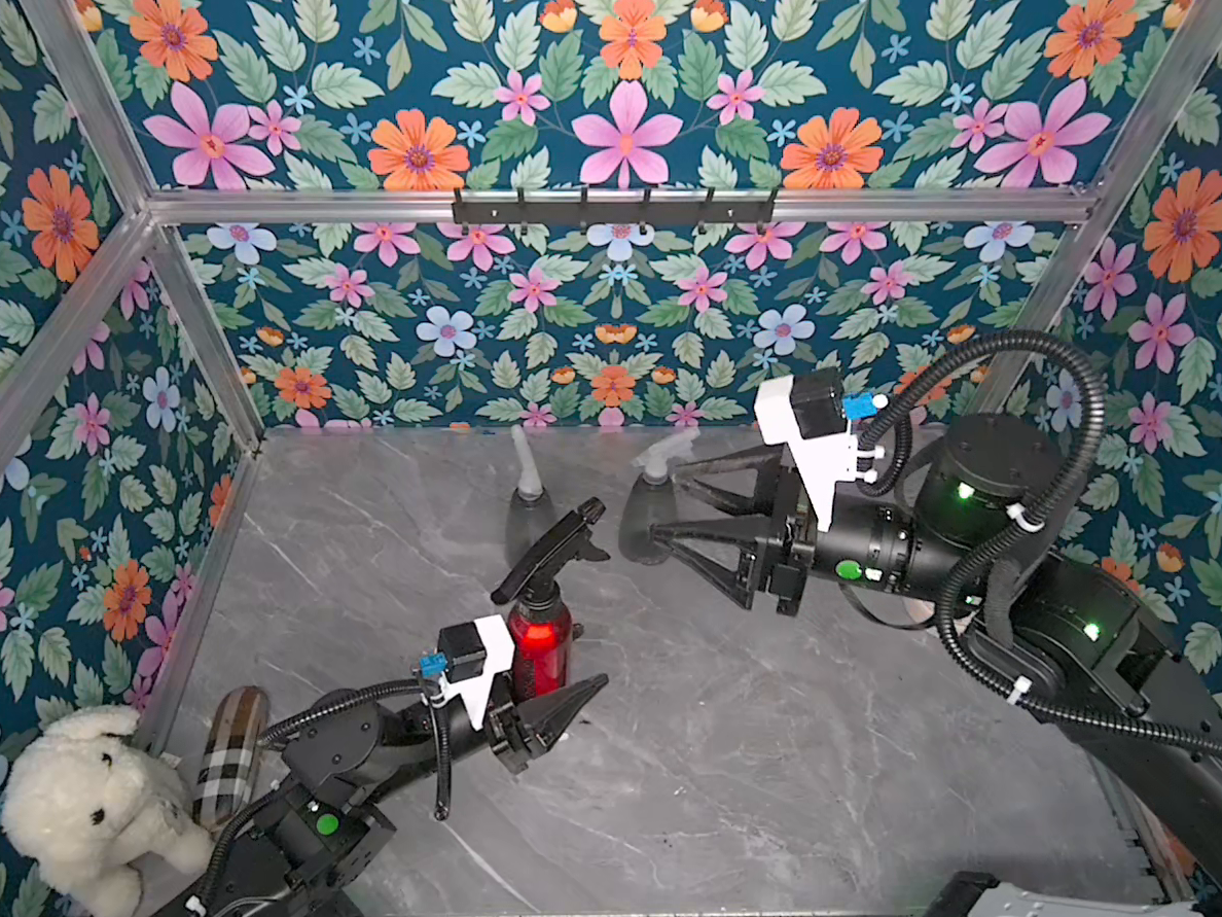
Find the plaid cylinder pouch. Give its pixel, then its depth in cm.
(227, 771), 84.8 cm
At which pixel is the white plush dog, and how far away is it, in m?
(87, 807), 0.680 m
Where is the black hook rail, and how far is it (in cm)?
(520, 213), 93.4 cm
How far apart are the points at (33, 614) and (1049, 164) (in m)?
1.282
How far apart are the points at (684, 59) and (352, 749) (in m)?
0.777
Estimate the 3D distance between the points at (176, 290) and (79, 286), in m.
0.199
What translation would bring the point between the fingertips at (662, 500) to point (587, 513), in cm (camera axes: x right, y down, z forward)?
-5.2, 0.8, -2.2
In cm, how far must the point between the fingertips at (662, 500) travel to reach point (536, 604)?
11.2
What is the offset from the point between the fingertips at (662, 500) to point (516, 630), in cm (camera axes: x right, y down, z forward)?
-10.2, 9.2, 1.7
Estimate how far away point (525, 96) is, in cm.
85.9
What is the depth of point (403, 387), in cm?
120.1
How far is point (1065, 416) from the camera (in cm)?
104.7
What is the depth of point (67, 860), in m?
0.665
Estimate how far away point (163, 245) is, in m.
0.976
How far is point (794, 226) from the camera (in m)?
0.994
